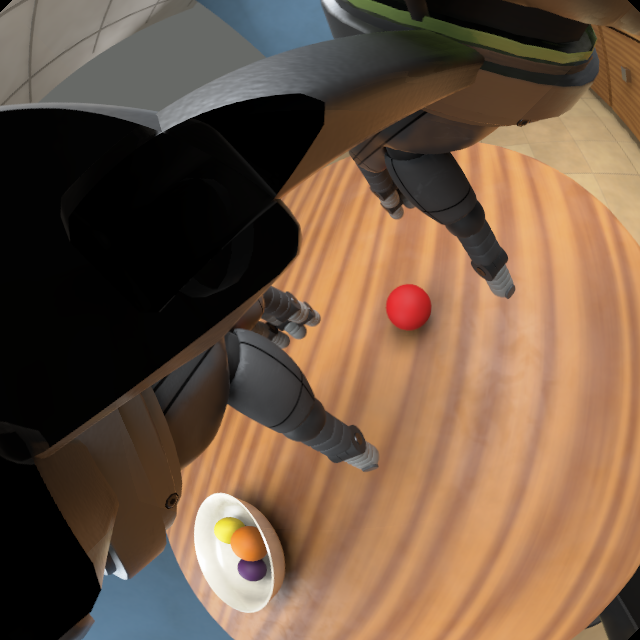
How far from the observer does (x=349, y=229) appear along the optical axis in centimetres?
44.8

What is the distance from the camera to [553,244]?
0.714ft

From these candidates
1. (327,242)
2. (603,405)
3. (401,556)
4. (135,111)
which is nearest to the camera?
(135,111)

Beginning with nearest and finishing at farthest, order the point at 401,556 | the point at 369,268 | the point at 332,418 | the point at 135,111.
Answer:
the point at 135,111 → the point at 332,418 → the point at 401,556 → the point at 369,268

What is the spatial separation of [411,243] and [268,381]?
1.100ft

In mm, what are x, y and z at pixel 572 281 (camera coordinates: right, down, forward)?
(269, -41, 193)

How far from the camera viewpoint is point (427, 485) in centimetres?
21.6

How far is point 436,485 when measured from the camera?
0.692 ft

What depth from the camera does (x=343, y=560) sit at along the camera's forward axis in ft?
0.725

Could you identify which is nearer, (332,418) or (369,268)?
(332,418)

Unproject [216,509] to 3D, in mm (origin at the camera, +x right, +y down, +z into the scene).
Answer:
(-163, 299, 327)

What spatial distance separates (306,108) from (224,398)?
0.221ft

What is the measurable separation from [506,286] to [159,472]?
15.0 cm

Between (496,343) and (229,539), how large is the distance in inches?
16.69

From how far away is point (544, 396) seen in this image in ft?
0.592

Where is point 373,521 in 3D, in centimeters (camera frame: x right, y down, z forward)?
(5.8, 21.8, 22.9)

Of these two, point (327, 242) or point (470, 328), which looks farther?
point (327, 242)

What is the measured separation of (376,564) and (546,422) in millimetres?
227

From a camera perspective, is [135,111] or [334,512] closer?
[135,111]

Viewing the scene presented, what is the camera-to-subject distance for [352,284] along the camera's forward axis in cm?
39.1

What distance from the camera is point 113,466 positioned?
26 millimetres

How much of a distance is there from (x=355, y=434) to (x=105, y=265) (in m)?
0.111

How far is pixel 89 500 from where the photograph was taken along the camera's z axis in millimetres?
13
